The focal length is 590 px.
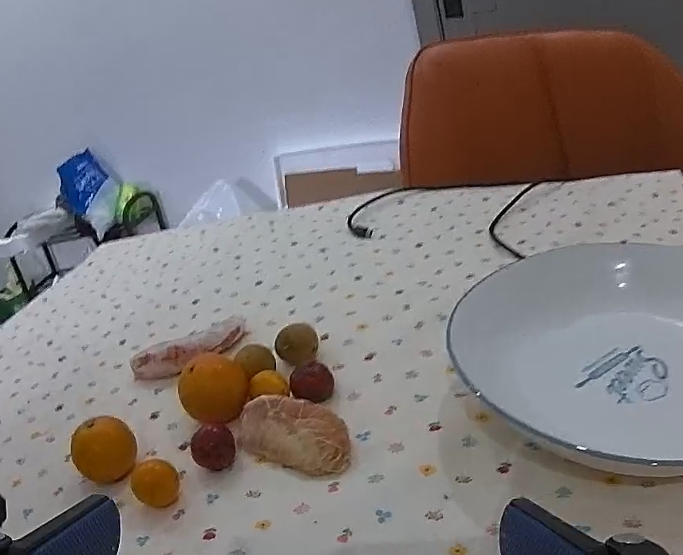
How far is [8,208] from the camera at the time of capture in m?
2.253

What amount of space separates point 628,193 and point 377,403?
0.384m

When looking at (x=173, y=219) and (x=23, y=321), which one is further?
(x=173, y=219)

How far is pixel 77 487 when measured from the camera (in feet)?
0.997

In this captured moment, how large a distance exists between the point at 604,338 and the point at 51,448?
0.357m

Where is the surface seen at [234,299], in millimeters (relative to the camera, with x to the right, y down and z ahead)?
(-89, 18, 493)

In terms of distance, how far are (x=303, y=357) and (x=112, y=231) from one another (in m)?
1.803

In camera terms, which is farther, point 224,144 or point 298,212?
point 224,144

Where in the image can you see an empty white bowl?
(637, 354)

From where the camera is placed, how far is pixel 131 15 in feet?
5.918

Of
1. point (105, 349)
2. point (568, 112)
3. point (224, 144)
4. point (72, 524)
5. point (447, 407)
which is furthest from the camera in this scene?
point (224, 144)

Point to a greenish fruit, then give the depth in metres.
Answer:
[296, 342], 0.375 metres

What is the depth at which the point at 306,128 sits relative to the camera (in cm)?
188.4

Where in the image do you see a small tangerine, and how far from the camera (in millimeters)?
(155, 483), 276 millimeters

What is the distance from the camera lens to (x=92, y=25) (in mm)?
1835

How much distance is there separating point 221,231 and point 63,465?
15.13 inches

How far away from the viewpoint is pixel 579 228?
1.605 feet

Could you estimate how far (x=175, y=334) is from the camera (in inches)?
18.01

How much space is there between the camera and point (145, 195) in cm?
203.5

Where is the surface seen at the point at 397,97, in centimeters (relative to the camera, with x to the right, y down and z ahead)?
(17.6, -56.1, 178.8)
